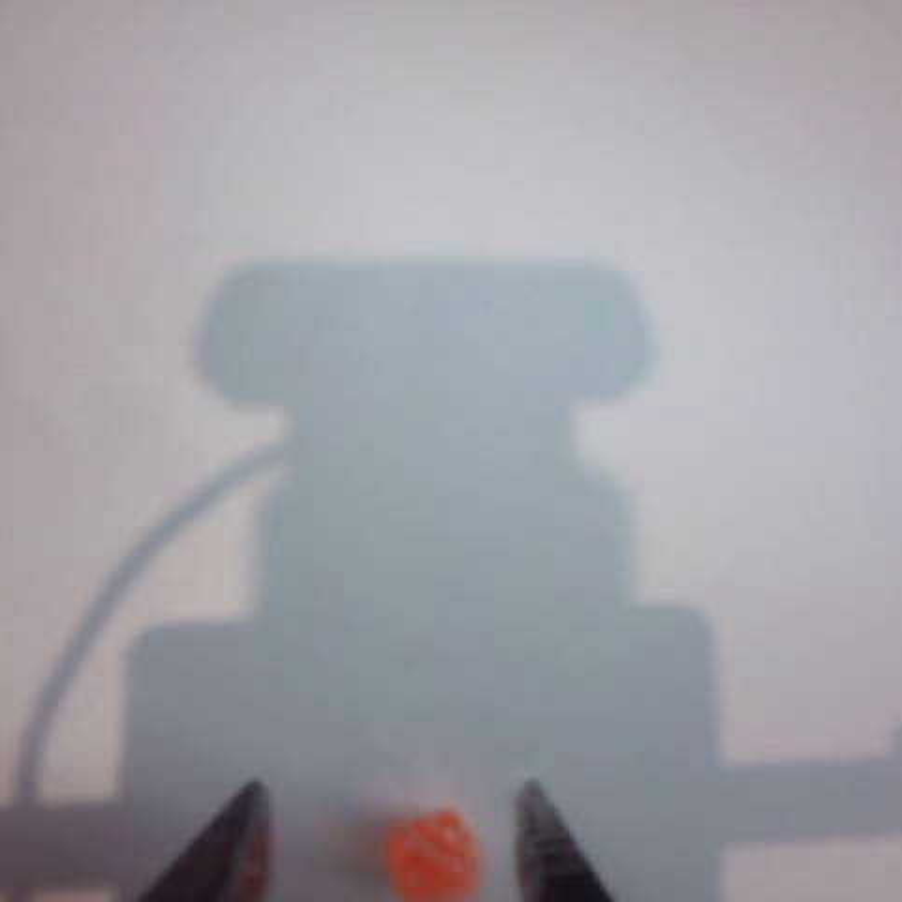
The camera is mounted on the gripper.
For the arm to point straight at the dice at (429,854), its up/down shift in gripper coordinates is 5.8cm down.
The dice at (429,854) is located 6.5cm from the end effector's fingertips.
